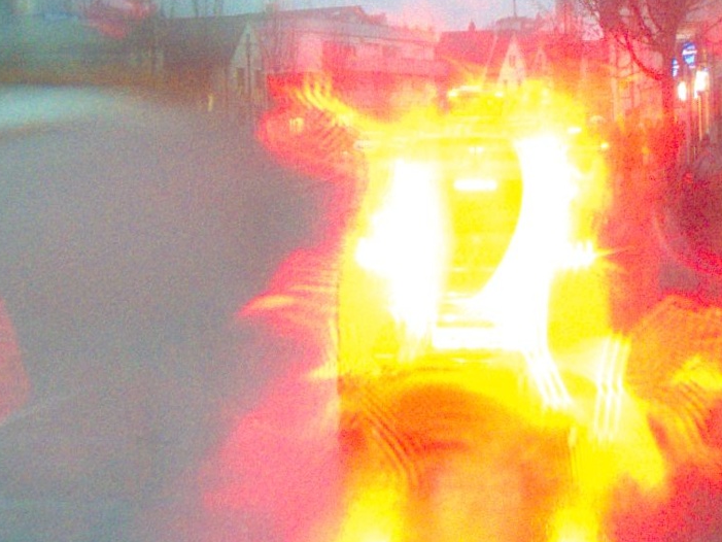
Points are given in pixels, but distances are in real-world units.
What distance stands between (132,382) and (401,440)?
2411 mm

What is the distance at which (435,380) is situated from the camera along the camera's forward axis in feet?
31.5

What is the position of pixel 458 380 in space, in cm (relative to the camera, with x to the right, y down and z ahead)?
(56, 60, 957)

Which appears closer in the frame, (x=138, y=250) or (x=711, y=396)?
(x=711, y=396)

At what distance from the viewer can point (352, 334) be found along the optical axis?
976 centimetres

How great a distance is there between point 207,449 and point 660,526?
2.84m

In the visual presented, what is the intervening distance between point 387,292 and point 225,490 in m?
2.26

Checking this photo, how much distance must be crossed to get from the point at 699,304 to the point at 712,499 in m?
6.05

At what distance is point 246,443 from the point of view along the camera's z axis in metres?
9.15

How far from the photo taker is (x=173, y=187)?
3282 centimetres

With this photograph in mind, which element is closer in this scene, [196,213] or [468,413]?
[468,413]

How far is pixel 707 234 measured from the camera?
13317 mm

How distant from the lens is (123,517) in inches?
289

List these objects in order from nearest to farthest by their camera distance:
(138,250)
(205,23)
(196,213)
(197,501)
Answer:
(197,501) < (138,250) < (196,213) < (205,23)

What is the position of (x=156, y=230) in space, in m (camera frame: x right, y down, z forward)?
(-3.35, -0.65, 27.54)

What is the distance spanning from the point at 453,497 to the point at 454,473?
0.43 feet

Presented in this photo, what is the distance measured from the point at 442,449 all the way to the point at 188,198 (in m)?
24.1

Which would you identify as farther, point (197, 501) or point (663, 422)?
point (663, 422)

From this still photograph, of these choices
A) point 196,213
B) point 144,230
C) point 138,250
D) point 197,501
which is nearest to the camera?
point 197,501

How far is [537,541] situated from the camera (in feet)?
31.6

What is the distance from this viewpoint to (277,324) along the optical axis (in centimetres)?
1446

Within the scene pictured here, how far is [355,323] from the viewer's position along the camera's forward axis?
976 centimetres

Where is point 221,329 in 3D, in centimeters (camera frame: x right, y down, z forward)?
(-117, 46, 1422)
